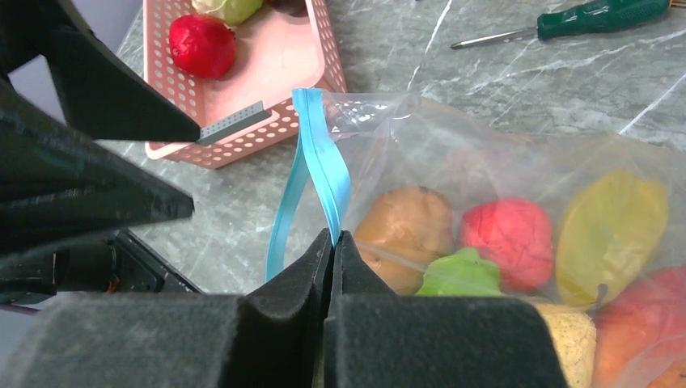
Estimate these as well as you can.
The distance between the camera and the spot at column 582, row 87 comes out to 28.5 centimeters.
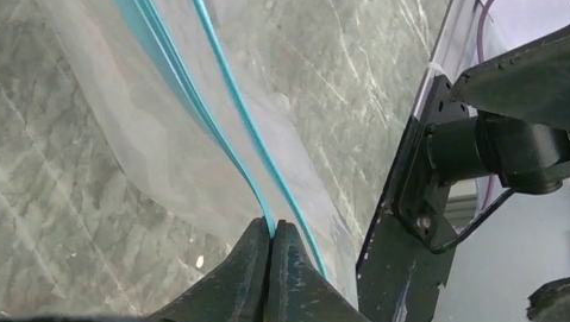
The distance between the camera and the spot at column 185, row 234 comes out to 33.3 centimeters.
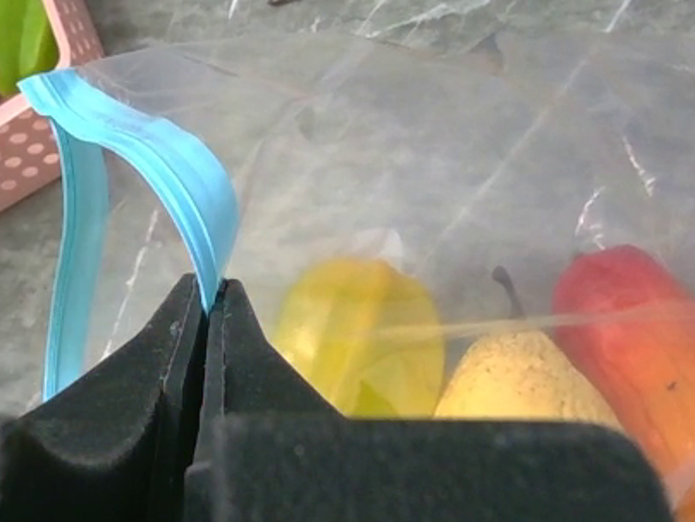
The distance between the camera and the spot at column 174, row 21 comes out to 42.1 centimeters.
